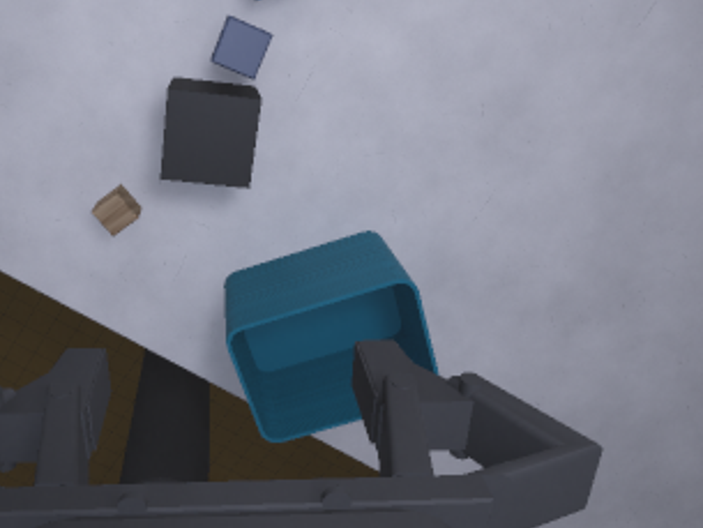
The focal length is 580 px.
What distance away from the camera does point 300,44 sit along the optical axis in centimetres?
41.4

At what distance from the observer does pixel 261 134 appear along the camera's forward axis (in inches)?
17.10

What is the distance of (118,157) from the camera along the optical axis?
41.5 centimetres

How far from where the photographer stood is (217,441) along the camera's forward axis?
1.308m

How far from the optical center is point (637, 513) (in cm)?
68.8

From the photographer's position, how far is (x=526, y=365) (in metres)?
0.580

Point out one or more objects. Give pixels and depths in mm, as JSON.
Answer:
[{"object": "block", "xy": [210, 132], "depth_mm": 366}, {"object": "bin", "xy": [321, 337], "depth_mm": 518}]
